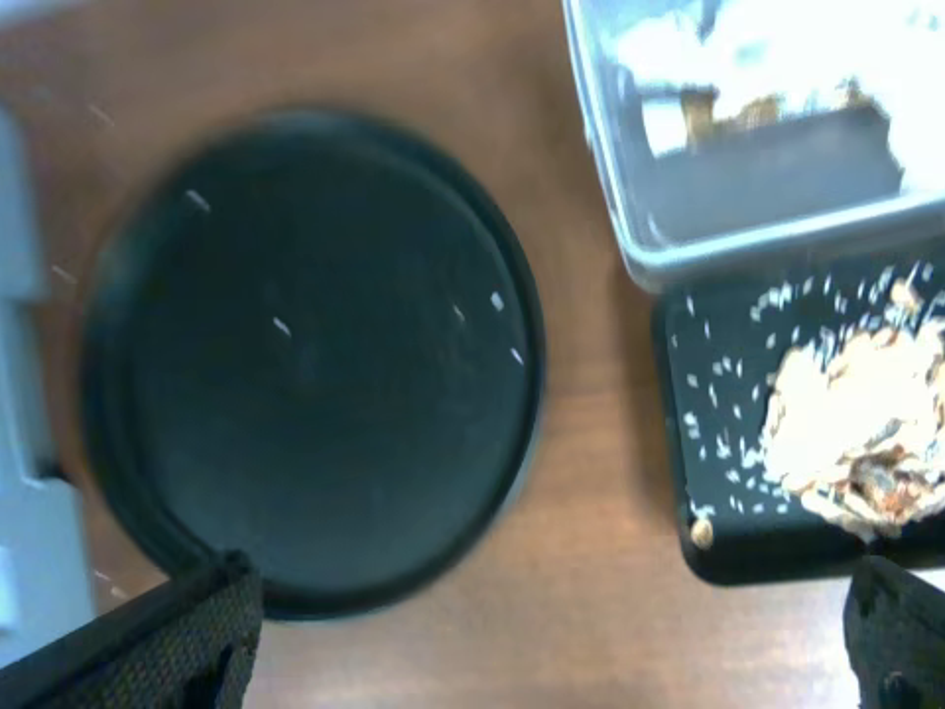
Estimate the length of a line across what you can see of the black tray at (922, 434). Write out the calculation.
True size ≈ 19.3 cm
Opposite edges: (898, 249), (940, 564)
Apparent size = √((940 − 898)² + (564 − 249)²) = 318 px
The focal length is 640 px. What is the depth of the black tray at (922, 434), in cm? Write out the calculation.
Distance = focal length × true size / apparent size = 640 × 19.3 / 318 = 38.8 cm
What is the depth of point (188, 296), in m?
0.49
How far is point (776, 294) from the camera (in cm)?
41.3
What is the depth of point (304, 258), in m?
0.47
